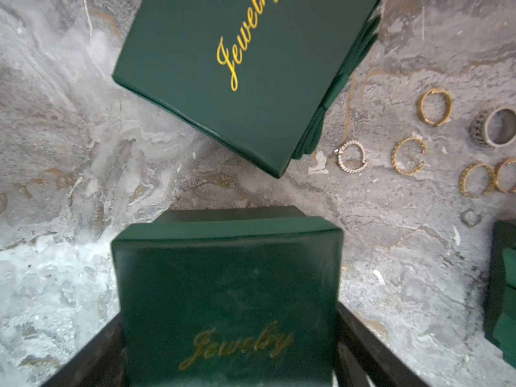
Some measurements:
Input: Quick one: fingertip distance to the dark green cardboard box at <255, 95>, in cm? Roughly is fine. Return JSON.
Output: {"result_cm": 9}
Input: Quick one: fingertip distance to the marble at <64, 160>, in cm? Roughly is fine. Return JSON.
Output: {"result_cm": 13}
